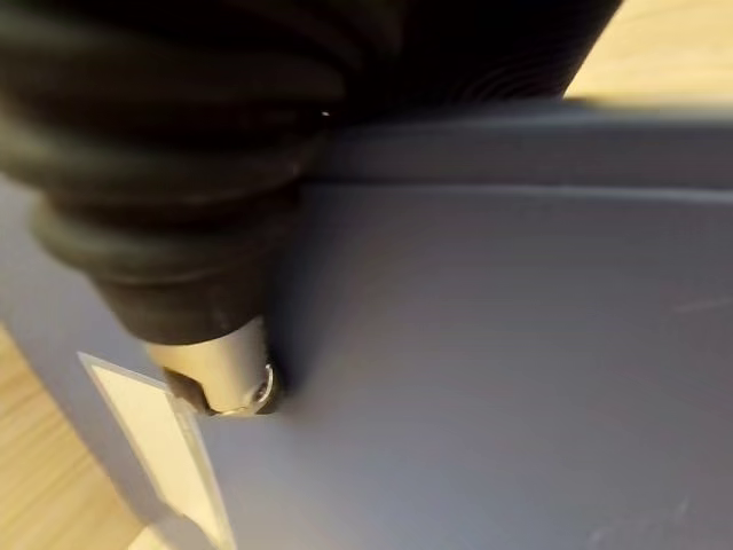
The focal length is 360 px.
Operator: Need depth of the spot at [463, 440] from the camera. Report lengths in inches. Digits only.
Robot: 3.3
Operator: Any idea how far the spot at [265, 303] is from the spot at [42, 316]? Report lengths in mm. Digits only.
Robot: 143
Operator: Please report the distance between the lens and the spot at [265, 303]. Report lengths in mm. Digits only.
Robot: 85
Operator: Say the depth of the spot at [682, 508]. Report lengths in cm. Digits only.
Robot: 6.6
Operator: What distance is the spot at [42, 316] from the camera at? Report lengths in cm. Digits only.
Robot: 16.5
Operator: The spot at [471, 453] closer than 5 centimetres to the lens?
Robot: No.
